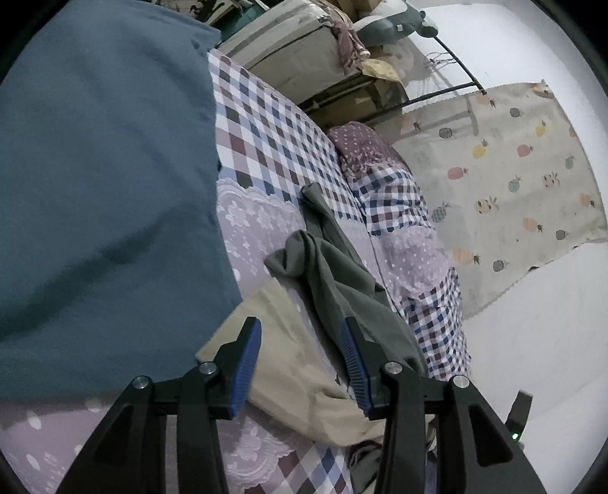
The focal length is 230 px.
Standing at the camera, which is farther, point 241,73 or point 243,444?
point 241,73

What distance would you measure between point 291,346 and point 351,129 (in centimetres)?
77.6

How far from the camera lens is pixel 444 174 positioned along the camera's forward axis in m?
1.04

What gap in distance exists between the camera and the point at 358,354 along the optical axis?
0.280 feet

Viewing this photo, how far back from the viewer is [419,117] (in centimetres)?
103.3

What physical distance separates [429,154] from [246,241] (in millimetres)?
1297

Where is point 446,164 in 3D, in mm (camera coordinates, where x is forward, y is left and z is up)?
(1027, -814, 544)

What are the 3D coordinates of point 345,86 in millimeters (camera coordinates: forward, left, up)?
(870, -220, 840)

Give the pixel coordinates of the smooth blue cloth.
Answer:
(102, 182)

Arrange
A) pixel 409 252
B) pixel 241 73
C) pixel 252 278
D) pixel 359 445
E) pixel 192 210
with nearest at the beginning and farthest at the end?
1. pixel 192 210
2. pixel 252 278
3. pixel 359 445
4. pixel 241 73
5. pixel 409 252

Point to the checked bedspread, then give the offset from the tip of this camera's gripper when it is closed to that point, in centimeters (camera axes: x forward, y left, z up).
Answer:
(274, 133), offset (21.5, 4.1, 24.9)

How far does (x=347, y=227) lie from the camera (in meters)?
0.54

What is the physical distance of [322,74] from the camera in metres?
0.73

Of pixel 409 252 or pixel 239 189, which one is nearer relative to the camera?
pixel 239 189

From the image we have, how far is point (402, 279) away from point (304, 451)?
650mm

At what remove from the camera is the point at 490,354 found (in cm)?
97.3

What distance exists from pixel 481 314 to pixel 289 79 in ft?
4.94

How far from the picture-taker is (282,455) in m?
0.14

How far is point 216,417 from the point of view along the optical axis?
0.06 m
